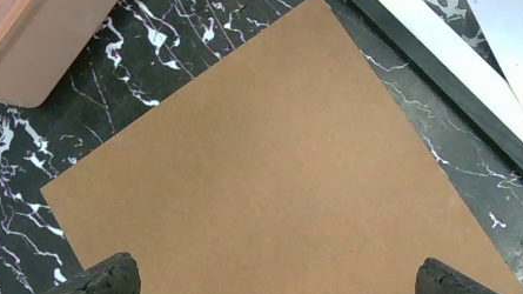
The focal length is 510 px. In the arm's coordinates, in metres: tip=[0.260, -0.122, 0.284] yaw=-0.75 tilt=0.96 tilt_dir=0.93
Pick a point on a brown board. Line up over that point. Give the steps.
Brown board: pixel (273, 196)
Going straight down, the gripper lands at: (332, 246)
Gap right in the image: about -0.049 m
Gap up in the image: about 0.042 m
Image right, in the arm's axes = (cos(yaw), sin(yaw)) = (cos(-0.75), sin(-0.75)) = (0.732, -0.682)
Image up, in the arm's axes = (-sin(yaw), cos(yaw)) = (0.682, 0.732)
Move = gap right * image right + gap up * image up = -0.049 * (0.732, -0.682) + 0.042 * (0.682, 0.732) = (-0.007, 0.064) m
Goal = tip + move = (0.260, -0.122) + (-0.007, 0.064) = (0.253, -0.058) m
Distance to move = sqrt((-0.007)^2 + 0.064^2) = 0.064 m
Lined up already (within 0.02 m)? 0.064 >= 0.02, so no
